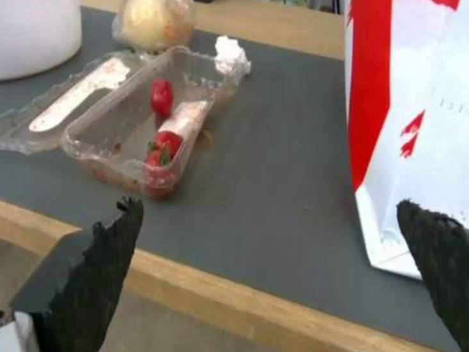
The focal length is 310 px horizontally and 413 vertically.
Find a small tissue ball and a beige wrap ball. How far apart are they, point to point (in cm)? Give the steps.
Small tissue ball: at (231, 53), depth ≈ 41.3 cm
Beige wrap ball: at (153, 19), depth ≈ 42.5 cm
Offset across the image ≈ 11.5 cm
Depth offset = 42.5 - 41.3 = 1.2 cm
Total distance = sqrt(offset across the image^2 + depth offset^2) = sqrt(11.5^2 + 1.2^2) = 11.6 cm
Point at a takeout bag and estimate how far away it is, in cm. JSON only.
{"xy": [451, 107], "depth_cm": 17.5}
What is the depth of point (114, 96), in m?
0.300
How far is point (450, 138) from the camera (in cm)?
18.1
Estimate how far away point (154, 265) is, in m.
0.219
